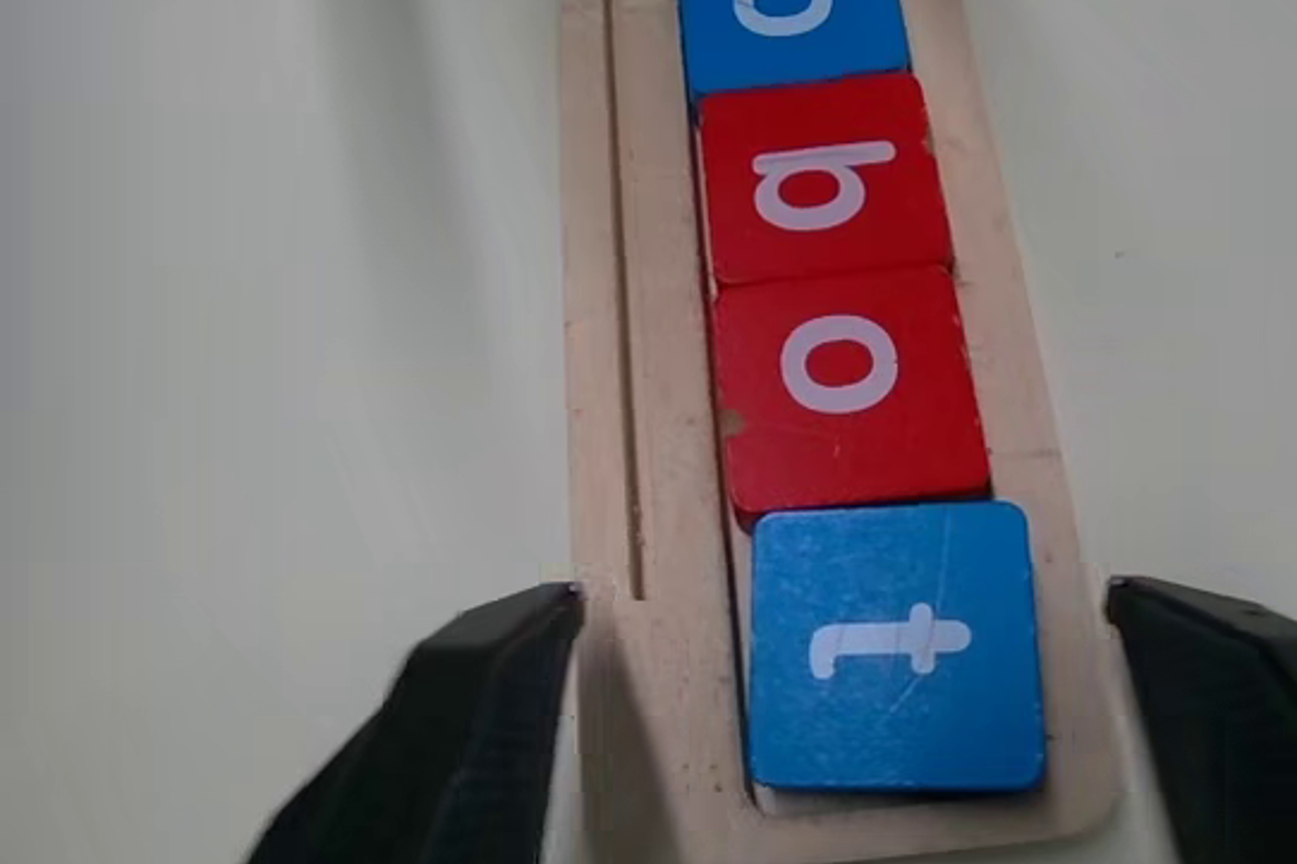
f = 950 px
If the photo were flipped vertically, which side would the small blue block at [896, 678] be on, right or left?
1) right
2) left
1
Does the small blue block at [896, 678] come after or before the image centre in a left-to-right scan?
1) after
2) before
1
